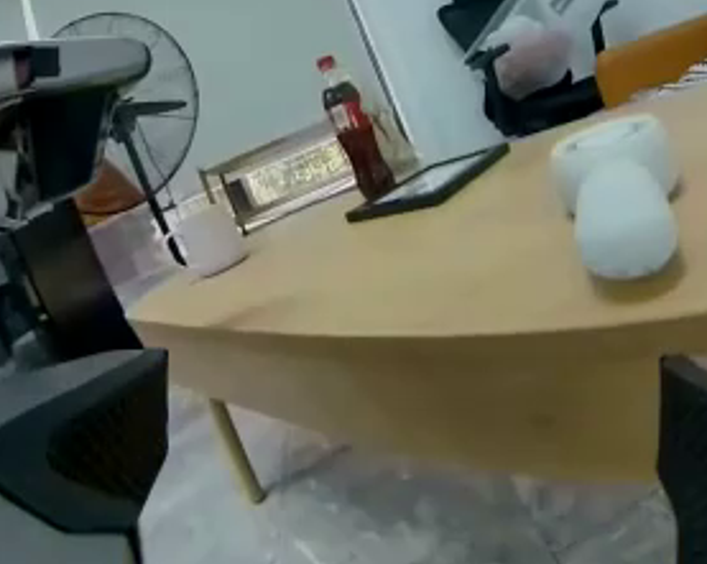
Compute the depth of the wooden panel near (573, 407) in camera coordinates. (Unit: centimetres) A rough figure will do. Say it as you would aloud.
fifteen centimetres
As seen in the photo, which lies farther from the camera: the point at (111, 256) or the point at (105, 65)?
the point at (111, 256)
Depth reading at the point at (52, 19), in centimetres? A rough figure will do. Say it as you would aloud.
one hundred fifty-nine centimetres
